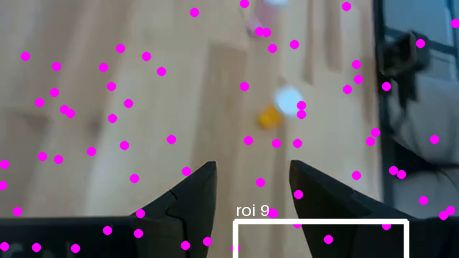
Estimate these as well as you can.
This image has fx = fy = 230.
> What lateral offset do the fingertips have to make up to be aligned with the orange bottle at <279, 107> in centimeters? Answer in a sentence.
The left-right offset of the orange bottle at <279, 107> with respect to the end effector is 3.4 cm to the right.
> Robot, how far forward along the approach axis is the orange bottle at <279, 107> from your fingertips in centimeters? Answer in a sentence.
The remaining forward travel before the fingers are even with the orange bottle at <279, 107> is 11.4 cm.
